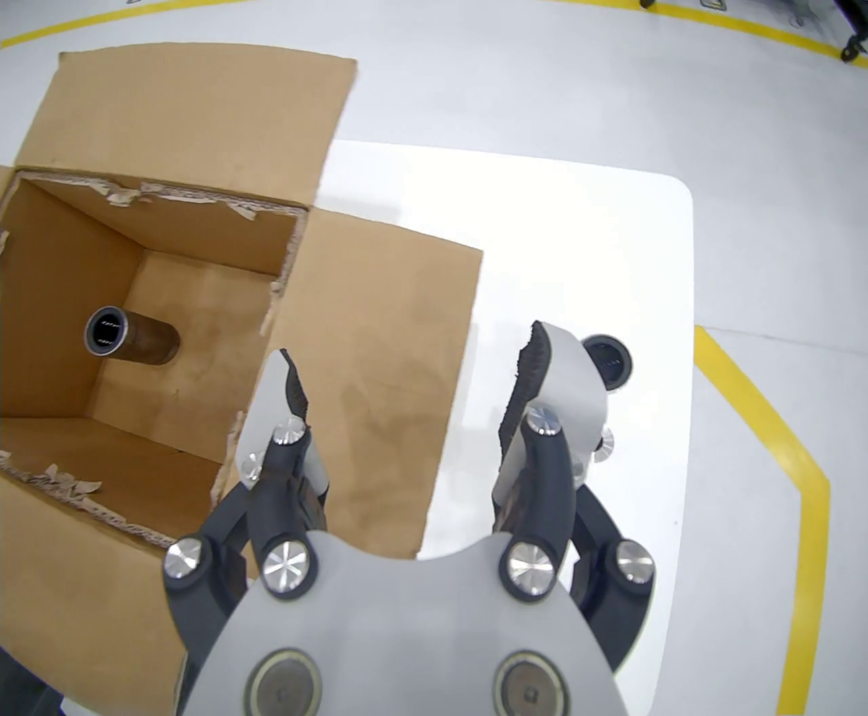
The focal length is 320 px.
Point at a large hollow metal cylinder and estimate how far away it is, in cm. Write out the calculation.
Position in the image: (119, 334)
Opposite edges: (128, 361), (135, 313)
Size in the image = √((135 − 128)² + (361 − 313)²) = 49 px
Physical size ≈ 4.9 cm
Depth = focal length × physical size ÷ size in the image = 320 × 4.9 ÷ 49 = 32.0 cm
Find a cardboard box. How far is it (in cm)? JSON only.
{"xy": [161, 190], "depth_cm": 23.1}
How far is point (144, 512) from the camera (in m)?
0.206
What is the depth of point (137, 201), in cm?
25.0
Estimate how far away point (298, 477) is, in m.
0.079
